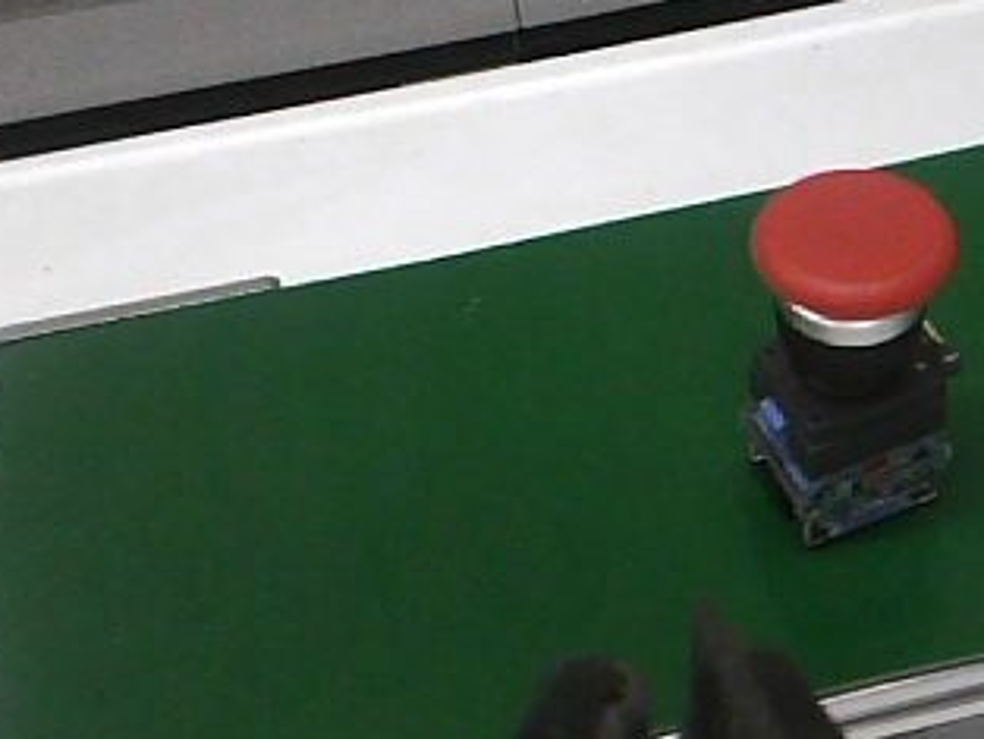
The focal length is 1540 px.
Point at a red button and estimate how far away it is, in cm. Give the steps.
Position in the image: (850, 243)
Edges: (752, 245), (957, 245)
Apparent size = 957 - 752 = 205 px
Physical size ~ 3.7 cm
Depth = focal length * physical size / apparent size = 1540 * 3.7 / 205 = 27.8 cm
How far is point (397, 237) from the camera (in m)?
0.507
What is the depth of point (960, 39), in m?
0.558
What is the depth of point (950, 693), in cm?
31.5
